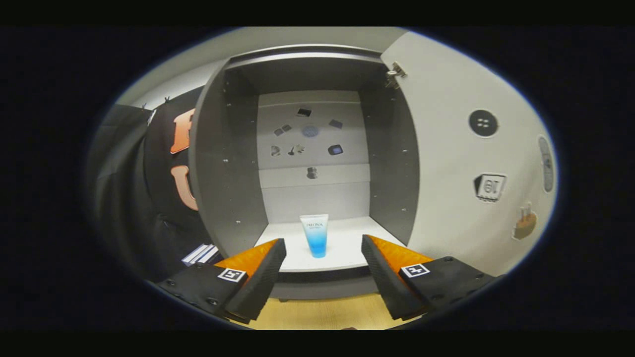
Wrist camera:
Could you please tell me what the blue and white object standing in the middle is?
It is a squeeze tube, like those used for lotion or face wash.
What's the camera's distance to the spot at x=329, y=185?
528 mm
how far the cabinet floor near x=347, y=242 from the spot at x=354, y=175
253 mm
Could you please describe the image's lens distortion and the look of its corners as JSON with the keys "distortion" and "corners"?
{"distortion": "strong fisheye", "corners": "black"}
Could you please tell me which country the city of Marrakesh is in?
Marrakesh is in Morocco.
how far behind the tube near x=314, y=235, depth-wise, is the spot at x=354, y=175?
231 mm
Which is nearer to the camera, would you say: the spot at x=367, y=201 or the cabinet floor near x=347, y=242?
The cabinet floor near x=347, y=242
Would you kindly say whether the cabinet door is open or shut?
Wide open
